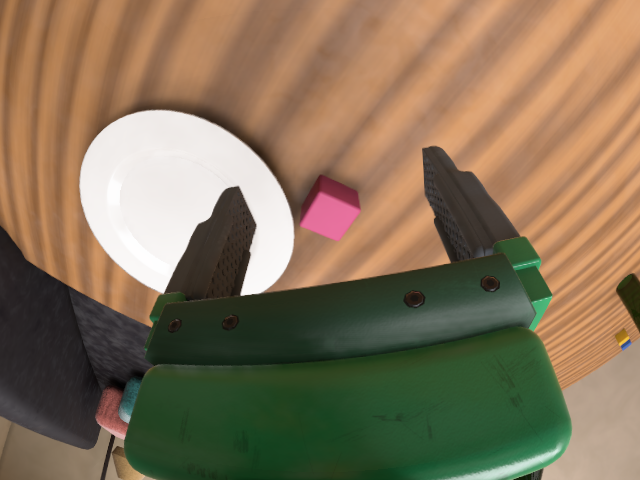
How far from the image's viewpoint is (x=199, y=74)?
20.5 centimetres

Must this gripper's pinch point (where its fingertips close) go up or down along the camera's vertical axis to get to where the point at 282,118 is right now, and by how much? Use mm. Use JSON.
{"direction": "up", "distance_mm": 75}

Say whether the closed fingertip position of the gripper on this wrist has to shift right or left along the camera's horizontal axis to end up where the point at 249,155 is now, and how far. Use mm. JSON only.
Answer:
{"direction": "left", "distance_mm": 66}

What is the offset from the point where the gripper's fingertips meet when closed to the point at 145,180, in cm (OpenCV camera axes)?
(-18.7, -3.5, 11.4)

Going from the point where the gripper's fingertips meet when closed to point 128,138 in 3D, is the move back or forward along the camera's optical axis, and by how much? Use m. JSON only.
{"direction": "forward", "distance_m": 0.072}

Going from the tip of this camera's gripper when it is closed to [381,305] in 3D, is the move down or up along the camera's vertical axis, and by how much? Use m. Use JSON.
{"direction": "down", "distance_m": 0.041}

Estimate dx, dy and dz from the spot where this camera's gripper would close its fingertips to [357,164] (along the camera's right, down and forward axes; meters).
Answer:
(0.027, -0.041, 0.109)

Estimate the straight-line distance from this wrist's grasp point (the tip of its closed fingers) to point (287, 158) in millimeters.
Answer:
122

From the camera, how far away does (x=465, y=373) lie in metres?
0.044

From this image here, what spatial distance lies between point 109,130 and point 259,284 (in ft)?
0.781

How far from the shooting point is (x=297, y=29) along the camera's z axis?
0.184m

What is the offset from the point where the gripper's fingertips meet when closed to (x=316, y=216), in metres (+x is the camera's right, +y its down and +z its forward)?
(-0.010, 0.006, 0.107)

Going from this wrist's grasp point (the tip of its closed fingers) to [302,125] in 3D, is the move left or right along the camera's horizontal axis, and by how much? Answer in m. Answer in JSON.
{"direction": "left", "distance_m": 0.022}

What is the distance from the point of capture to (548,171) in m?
0.249

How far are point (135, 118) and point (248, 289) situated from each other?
232 mm

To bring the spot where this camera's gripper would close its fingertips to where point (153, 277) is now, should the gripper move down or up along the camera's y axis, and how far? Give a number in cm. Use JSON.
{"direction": "down", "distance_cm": 7.7}

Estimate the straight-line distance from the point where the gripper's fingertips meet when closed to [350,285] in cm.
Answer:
9.1

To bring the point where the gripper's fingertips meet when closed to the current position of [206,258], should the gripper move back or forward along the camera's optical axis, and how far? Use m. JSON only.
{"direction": "back", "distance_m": 0.043}

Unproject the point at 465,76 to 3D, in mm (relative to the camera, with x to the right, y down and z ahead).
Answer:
(121, -136, 200)

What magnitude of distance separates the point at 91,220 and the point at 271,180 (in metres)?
0.239
